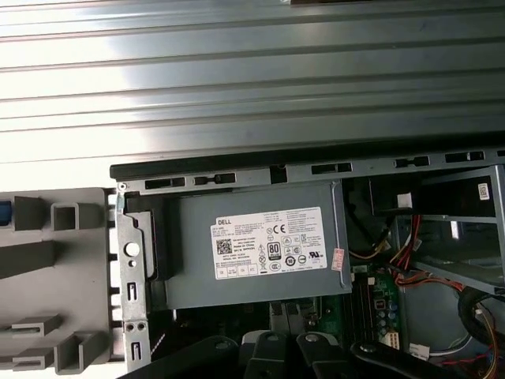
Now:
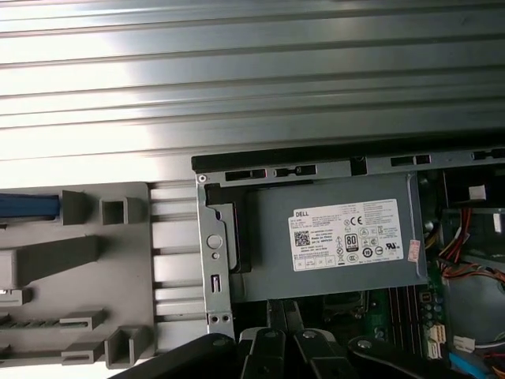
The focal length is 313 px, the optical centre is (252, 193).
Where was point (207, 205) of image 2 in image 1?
[125, 213]
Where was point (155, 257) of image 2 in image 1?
[111, 263]
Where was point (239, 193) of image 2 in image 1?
[158, 201]
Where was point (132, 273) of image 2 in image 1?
[88, 278]
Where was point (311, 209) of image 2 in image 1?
[233, 217]
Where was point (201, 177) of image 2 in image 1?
[121, 185]
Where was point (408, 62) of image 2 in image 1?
[366, 68]
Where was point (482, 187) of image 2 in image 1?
[408, 195]
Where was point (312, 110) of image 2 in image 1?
[269, 115]
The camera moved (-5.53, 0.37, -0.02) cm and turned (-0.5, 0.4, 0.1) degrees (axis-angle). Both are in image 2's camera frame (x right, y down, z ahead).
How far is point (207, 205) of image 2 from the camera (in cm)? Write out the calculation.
Match in image 1: (125, 213)
Lens distortion: small
With the camera's turn undone = (125, 213) rotated by (0.5, -0.4, -0.1) degrees = (123, 211)
Disparity in x = 123 - 207 = -84 px
Pixels from centre = 123 - 252 = -129 px
Depth = (focal length × move right - pixels from centre × move ahead) / disparity = (313 × (-5.53) - (-129) × (-0.02)) / (-84) = (-1730.89 - 2.58) / (-84) = -1733.47 / (-84) = 20.6 cm
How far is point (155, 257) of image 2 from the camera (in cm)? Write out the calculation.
Match in image 1: (111, 263)
Lens distortion: small
With the camera's turn undone = (111, 263) rotated by (0.5, -0.4, -0.1) degrees = (109, 261)
Disparity in x = 109 - 155 = -46 px
Pixels from centre = 109 - 252 = -143 px
Depth = (focal length × move right - pixels from centre × move ahead) / disparity = (313 × (-5.53) - (-143) × (-0.02)) / (-46) = (-1730.89 - 2.86) / (-46) = -1733.75 / (-46) = 37.7 cm
